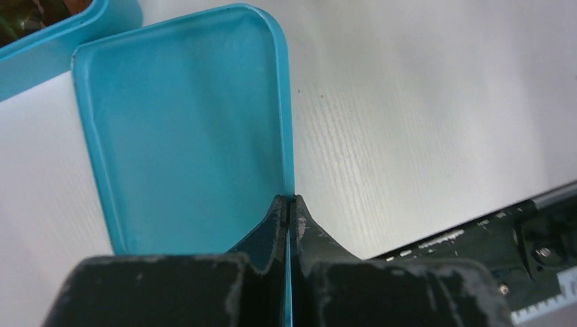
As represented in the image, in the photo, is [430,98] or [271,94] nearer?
[271,94]

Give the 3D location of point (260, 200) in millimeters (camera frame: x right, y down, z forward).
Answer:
(-18, 20, 166)

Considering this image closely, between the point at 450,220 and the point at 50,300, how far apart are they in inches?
14.97

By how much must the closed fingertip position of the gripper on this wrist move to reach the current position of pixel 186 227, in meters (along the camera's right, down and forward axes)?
(-0.072, 0.024, 0.052)

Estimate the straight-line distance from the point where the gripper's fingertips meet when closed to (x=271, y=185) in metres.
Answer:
0.02

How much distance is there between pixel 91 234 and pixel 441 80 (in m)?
0.34

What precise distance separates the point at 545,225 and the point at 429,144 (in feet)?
0.49

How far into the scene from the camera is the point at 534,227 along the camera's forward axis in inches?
11.31

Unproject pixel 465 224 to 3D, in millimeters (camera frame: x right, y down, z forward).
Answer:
(169, 59, 288)

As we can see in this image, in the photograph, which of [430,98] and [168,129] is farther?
[430,98]

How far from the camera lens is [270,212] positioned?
116 mm

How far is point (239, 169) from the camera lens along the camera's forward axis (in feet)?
0.56

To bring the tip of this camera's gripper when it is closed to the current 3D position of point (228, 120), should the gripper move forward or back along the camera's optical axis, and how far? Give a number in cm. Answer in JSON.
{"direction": "forward", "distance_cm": 2.0}

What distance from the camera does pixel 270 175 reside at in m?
0.16

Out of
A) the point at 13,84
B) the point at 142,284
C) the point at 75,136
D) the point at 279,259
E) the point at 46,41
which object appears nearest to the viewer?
the point at 142,284

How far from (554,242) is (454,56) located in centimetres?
21.5

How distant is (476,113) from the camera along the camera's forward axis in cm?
26.8

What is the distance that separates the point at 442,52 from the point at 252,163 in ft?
0.67

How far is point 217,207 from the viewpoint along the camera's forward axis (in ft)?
0.61

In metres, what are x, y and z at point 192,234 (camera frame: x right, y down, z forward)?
(-0.069, 0.047, 0.199)

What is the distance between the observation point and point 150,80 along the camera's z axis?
7.61 inches

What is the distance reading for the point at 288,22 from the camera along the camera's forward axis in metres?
0.24

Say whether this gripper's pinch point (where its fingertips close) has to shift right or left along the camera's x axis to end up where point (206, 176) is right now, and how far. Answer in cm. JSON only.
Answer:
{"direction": "left", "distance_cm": 5.3}

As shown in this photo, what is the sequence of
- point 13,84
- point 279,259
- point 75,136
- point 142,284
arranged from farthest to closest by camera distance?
point 75,136
point 13,84
point 279,259
point 142,284

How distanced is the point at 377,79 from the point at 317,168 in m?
0.09

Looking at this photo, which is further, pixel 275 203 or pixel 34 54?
pixel 34 54

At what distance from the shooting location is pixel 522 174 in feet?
0.93
